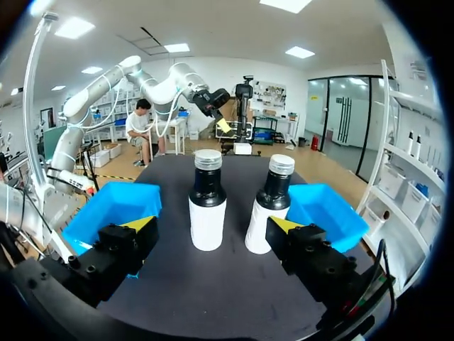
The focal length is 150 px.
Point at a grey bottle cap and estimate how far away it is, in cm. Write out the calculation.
Position in the image: (208, 159)
Edges: (195, 159), (221, 159)
Size in pixels = 221 - 195 = 26 px
True size ~ 3.7 cm
Depth = focal length * true size / size in pixels = 150 * 3.7 / 26 = 21.3 cm
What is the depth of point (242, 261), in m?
0.249
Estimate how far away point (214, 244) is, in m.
0.267
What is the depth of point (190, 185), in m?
0.506
